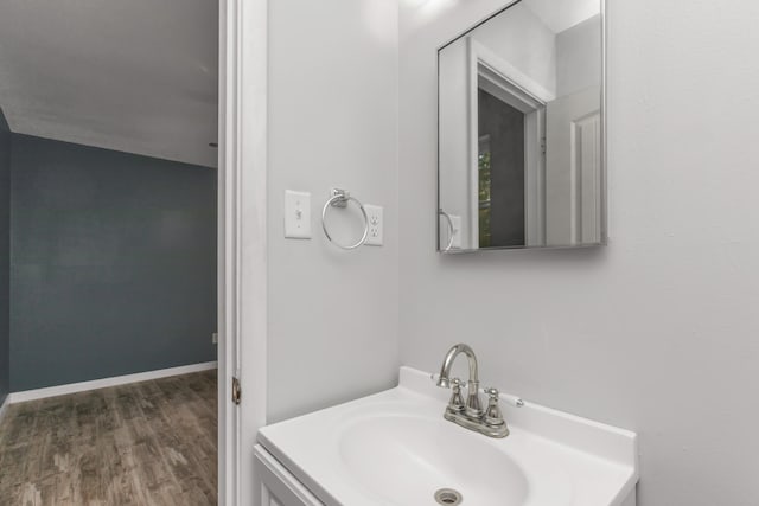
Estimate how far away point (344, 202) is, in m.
1.051
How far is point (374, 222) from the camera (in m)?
1.151
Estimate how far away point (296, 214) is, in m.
0.975
